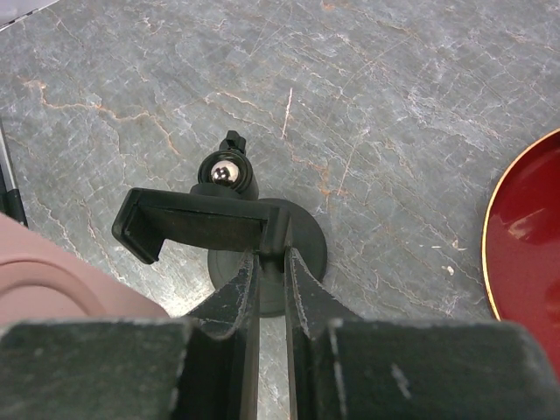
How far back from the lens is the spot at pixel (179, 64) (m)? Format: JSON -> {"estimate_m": 0.430}
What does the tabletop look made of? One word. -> Stone
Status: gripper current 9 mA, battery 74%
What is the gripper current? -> The gripper current is 9 mA.
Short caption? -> Gripper above items on a grey surface
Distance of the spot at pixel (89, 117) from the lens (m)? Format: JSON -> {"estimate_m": 0.418}
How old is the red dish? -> Can't tell from the photo
